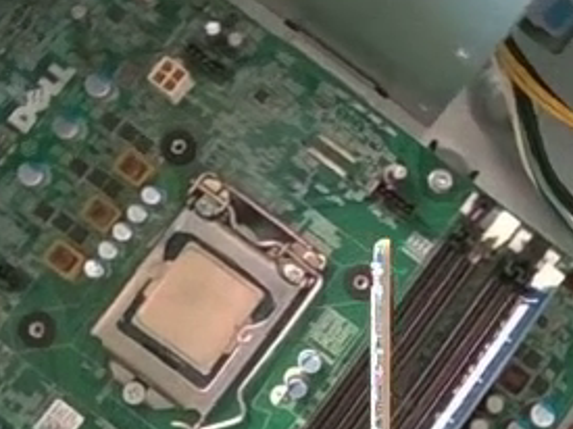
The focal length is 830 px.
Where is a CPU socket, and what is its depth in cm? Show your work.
Pixel: (226, 282)
Opposite edges: (148, 388), (270, 217)
Apparent size = √((270 − 148)² + (388 − 217)²) = 210 px
True size ≈ 6.8 cm
Distance = focal length × true size / apparent size = 830 × 6.8 / 210 = 26.9 cm
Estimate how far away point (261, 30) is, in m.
0.28
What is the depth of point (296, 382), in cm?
26.3
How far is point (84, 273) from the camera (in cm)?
26.9
